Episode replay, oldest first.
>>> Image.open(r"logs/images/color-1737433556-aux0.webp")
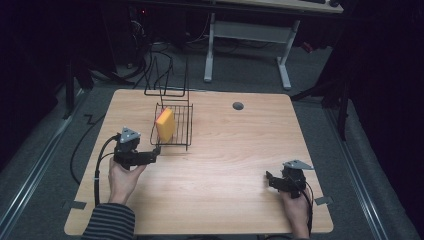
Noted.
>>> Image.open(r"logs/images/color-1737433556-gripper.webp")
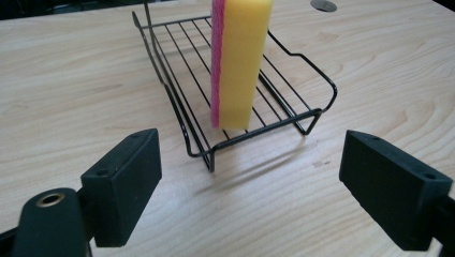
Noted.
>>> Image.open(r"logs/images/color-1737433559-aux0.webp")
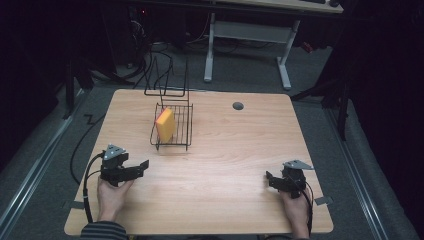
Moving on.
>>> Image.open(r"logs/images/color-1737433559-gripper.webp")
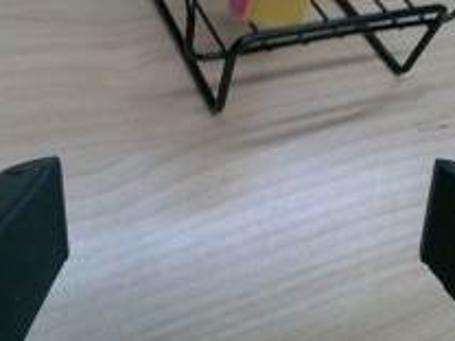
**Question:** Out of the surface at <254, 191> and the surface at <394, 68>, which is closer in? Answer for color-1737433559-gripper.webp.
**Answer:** surface at <254, 191>

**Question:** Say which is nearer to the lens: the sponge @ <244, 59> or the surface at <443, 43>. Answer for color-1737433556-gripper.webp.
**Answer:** sponge @ <244, 59>

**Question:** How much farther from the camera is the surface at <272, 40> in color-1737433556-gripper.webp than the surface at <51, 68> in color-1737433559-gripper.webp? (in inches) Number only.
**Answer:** 5.3

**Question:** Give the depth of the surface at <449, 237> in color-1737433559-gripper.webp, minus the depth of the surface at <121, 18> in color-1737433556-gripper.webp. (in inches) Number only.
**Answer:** -9.8

